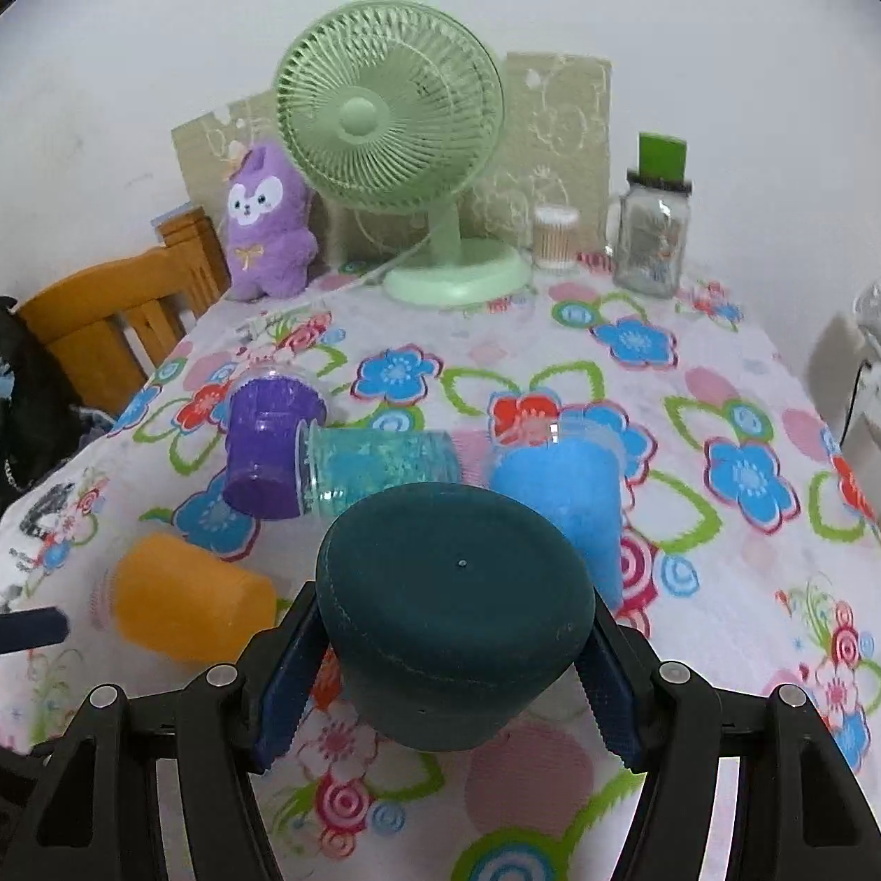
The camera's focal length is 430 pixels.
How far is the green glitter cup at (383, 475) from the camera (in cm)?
21.2
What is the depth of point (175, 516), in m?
0.276
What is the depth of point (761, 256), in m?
0.455
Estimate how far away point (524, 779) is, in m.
0.156
